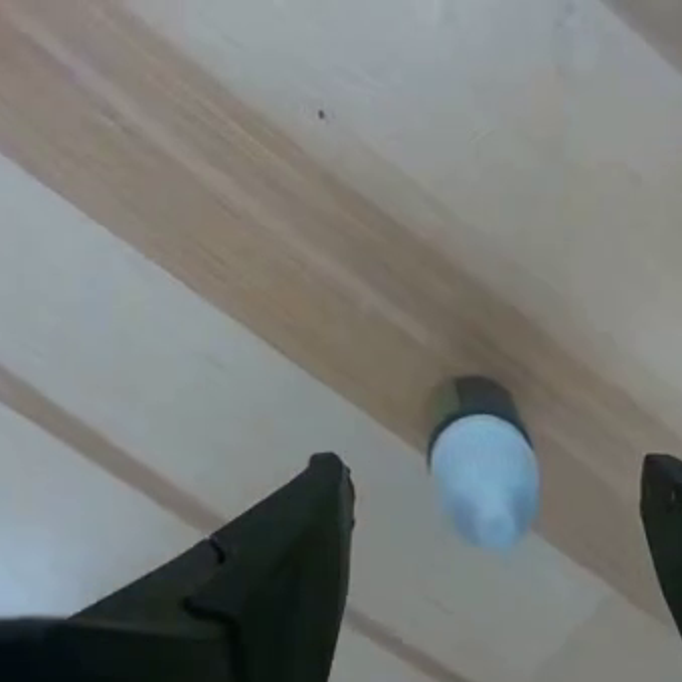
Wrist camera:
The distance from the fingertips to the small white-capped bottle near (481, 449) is 8 mm.
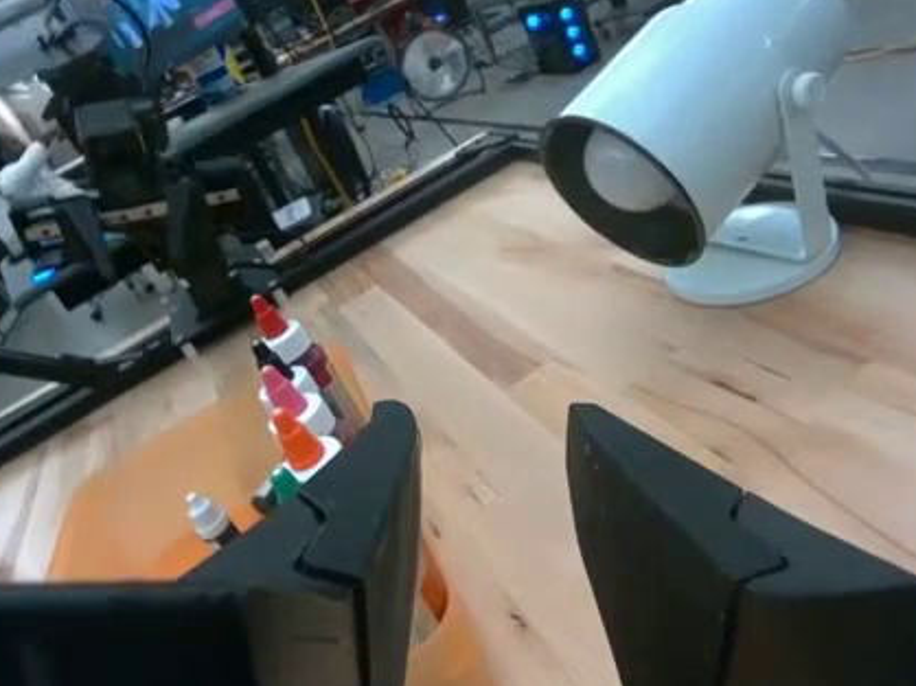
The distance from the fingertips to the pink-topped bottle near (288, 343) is 285 mm.
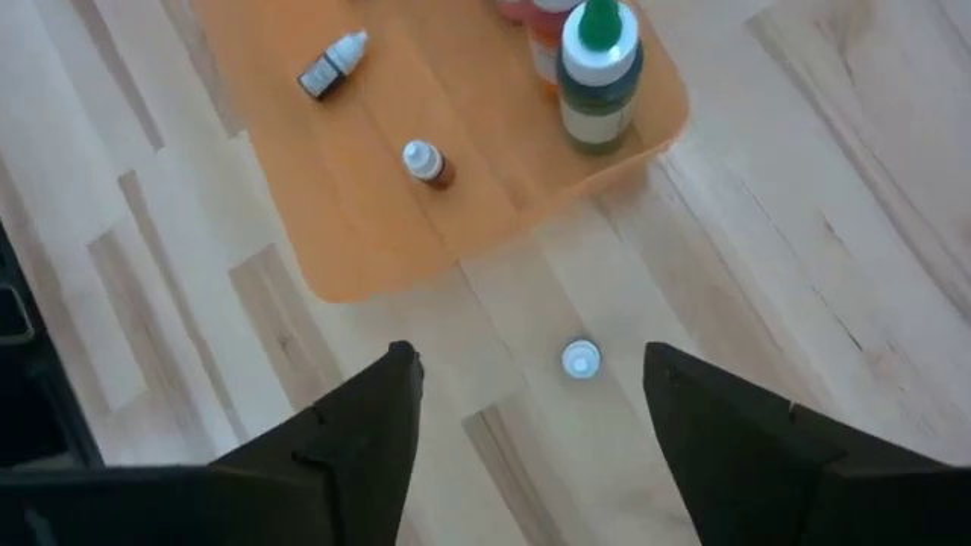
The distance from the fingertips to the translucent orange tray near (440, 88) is 227 mm.
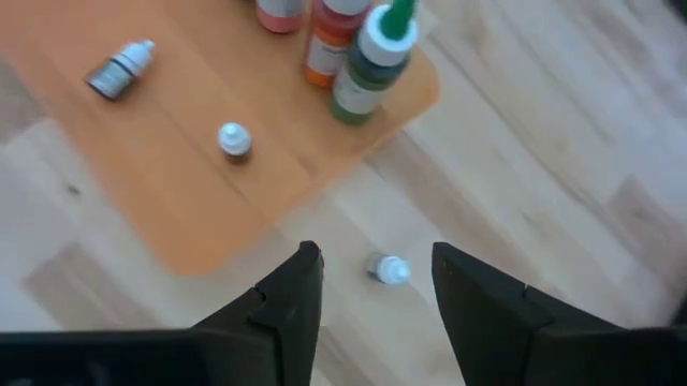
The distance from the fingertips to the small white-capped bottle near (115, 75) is 215 mm.
